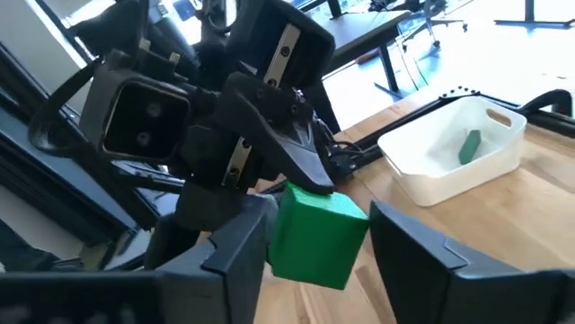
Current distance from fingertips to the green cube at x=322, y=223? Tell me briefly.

0.5 centimeters, roughly.

